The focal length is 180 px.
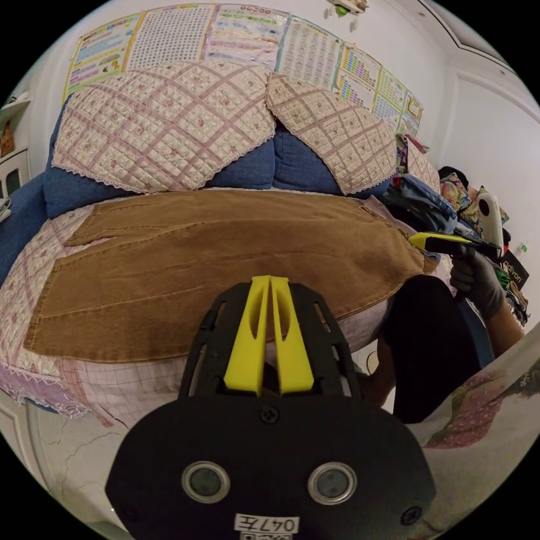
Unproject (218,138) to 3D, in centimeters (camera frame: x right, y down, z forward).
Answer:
(-29.3, -75.9, 84.5)

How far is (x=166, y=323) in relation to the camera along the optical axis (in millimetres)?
344

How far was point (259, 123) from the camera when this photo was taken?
0.927 meters

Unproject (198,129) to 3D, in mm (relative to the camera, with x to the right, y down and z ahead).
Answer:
(-399, -788, 777)

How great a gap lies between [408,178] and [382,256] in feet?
2.601

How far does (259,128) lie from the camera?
936mm

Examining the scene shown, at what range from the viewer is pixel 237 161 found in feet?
3.124

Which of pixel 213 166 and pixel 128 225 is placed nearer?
pixel 128 225

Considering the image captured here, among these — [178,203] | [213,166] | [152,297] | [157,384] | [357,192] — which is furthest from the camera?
[357,192]

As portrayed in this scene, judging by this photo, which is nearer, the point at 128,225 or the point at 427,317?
the point at 427,317

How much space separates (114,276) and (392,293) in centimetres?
87.2

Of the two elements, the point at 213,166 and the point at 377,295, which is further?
the point at 213,166

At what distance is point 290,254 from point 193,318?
1.183ft

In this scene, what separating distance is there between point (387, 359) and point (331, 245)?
22.49 inches

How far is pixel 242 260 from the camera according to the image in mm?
526

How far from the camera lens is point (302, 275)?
20.79 inches

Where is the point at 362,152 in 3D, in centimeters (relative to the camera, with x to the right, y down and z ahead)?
(79.3, -102.3, 123.8)

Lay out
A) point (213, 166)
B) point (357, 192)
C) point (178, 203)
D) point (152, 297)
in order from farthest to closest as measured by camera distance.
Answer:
point (357, 192) > point (213, 166) > point (178, 203) > point (152, 297)

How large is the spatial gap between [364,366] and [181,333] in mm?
1475

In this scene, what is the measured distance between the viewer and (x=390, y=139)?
1316 mm

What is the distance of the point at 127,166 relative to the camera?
68.1cm

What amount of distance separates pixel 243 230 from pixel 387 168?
173.1 cm

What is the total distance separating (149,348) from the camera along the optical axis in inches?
11.83
